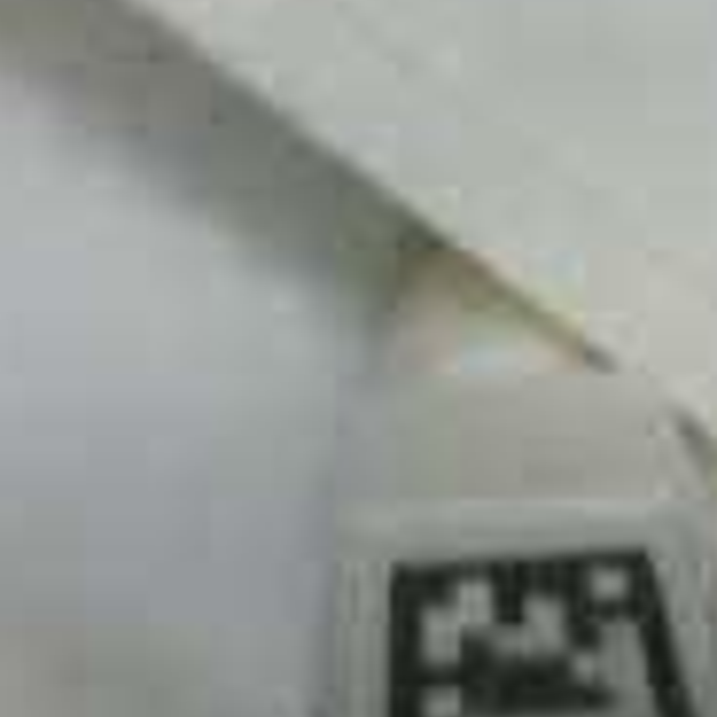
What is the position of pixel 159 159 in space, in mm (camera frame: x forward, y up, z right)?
(145, 13, -23)

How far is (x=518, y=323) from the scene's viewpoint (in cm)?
12.2

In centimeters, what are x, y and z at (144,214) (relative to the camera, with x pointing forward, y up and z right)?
(14.6, 1.0, -2.5)

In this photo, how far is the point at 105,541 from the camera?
15.3cm

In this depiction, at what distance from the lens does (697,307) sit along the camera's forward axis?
11.7cm

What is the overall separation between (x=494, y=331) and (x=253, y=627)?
1.79 inches

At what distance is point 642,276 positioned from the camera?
0.116 meters

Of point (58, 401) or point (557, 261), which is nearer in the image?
point (557, 261)

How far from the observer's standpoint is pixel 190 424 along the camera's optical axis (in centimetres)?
15.0

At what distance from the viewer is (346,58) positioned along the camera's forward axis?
0.114m

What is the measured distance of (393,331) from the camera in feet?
0.437

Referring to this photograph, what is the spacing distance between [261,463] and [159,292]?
17 millimetres

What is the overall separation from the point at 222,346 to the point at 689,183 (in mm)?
59

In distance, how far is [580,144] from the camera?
0.378ft

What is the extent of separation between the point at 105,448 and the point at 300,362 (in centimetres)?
2.4

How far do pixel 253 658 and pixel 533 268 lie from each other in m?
0.055

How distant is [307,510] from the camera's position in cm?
15.1

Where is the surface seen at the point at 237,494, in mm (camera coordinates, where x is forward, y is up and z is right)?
(151, -9, -14)
